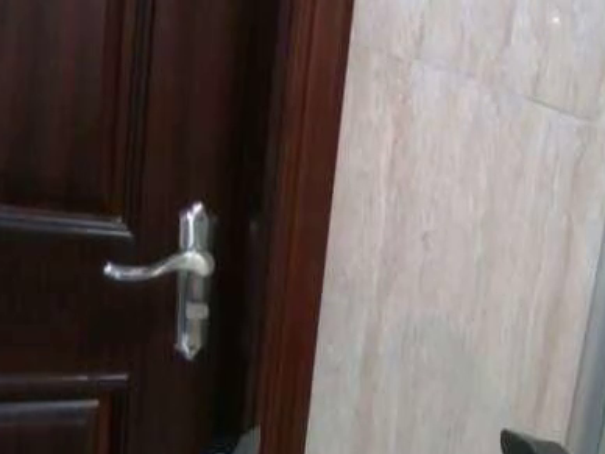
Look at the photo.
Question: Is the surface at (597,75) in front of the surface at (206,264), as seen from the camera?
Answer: no

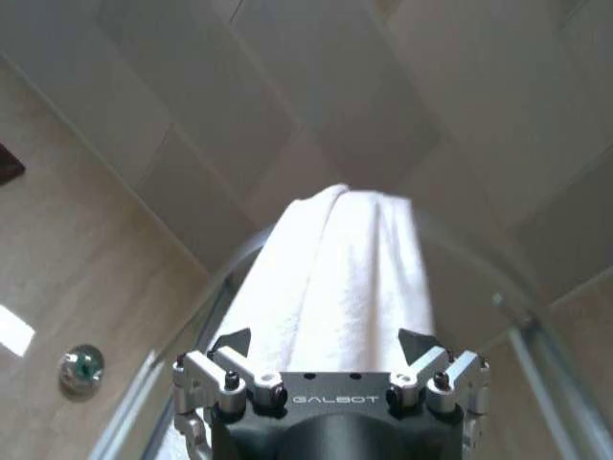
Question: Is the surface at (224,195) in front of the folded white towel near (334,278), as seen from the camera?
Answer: no

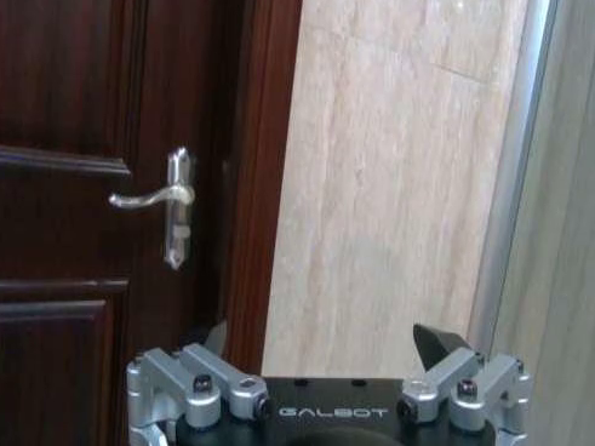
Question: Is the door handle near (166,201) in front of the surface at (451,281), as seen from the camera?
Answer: yes

